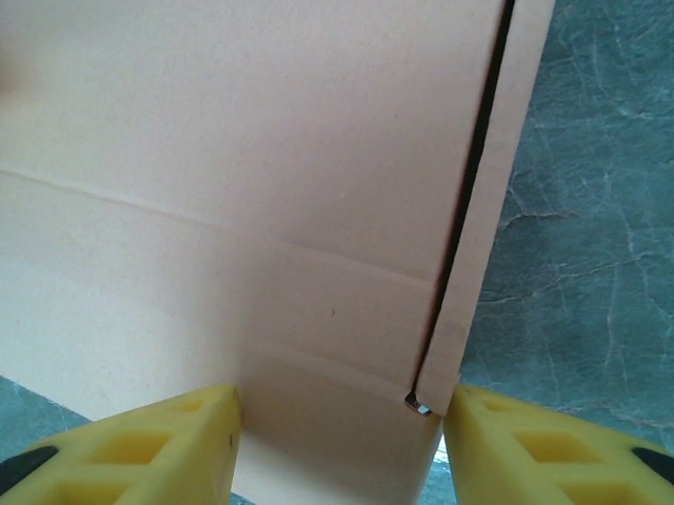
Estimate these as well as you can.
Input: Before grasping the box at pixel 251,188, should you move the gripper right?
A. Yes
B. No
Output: B
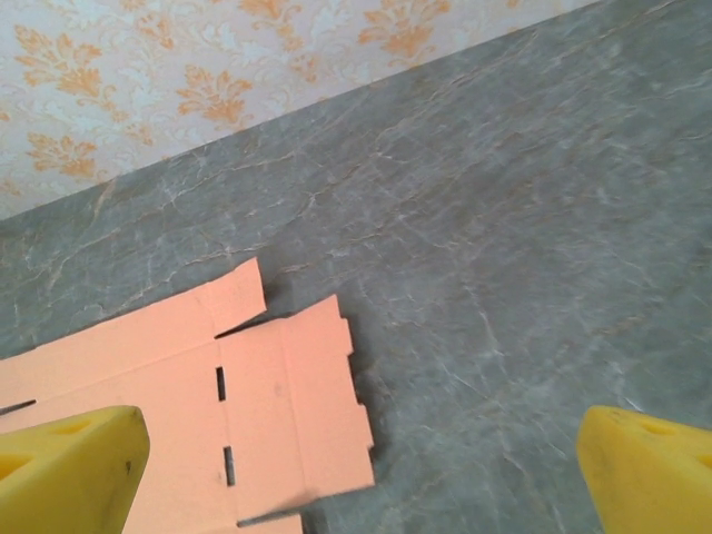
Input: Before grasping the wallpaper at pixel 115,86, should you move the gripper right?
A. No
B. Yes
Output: A
